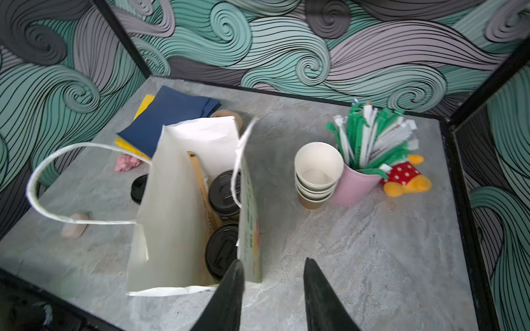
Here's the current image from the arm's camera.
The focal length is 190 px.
- Would a 200 millimeters advance of the gripper leave its fingertips short of the spot where they're even with the black lid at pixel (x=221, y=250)? Reply YES or NO.
- NO
- Is the white paper bag at pixel (x=166, y=268) found to the left or right of the pink cup in this wrist-cam image?
- left
- right or left: where does the black lid have to go to get to the pink cup?
- right
- In the image, going from the black lid to the pink cup, is the direction up or down?
- up
- To get to the white paper bag at pixel (x=166, y=268), does the pink cup need to travel up or down in the frame?
- down
- How does the white paper bag at pixel (x=166, y=268) compare with the pink cup in distance from the camera? Answer farther or closer.
- closer
